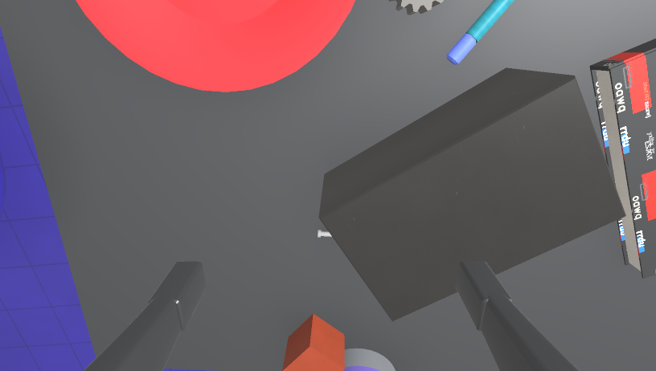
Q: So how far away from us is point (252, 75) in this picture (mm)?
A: 168 millimeters from the camera.
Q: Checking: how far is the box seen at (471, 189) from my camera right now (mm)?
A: About 141 millimeters.
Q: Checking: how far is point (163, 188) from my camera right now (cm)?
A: Somewhere near 20.9 centimeters.
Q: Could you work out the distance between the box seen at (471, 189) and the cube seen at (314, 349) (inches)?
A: That's roughly 5.6 inches.
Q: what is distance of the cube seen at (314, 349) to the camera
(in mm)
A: The camera is 215 millimeters from the cube seen at (314, 349).
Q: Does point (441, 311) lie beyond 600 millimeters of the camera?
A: No
